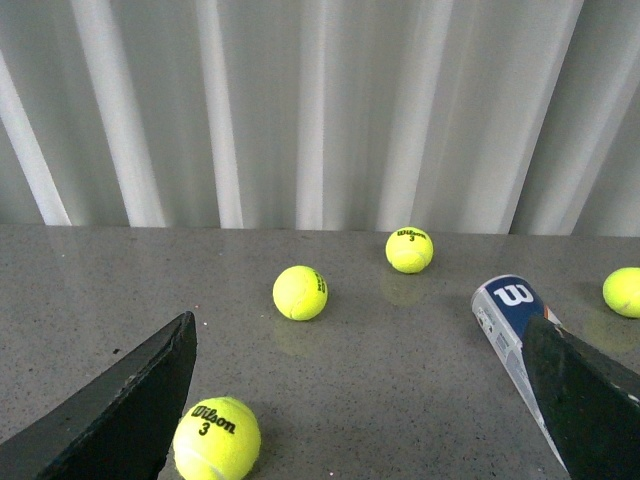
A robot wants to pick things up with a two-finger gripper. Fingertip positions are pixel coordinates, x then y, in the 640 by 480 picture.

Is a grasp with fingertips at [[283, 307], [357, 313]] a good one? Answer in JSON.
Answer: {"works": false, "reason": "slips"}

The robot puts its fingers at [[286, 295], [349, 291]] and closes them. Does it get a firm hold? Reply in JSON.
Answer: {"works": false, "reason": "finger_hits_object"}

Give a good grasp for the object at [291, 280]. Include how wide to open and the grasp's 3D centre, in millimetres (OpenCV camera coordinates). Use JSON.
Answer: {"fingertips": [[264, 292], [335, 298]], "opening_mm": 88, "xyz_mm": [-24, 62, 492]}

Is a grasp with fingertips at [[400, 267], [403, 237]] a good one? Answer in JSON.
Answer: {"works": true}

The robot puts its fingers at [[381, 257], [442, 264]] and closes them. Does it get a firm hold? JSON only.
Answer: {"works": false, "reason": "slips"}

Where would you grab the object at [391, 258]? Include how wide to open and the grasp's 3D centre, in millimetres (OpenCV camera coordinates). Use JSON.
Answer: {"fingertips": [[380, 251], [439, 255]], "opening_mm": 88, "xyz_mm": [135, 12, 593]}

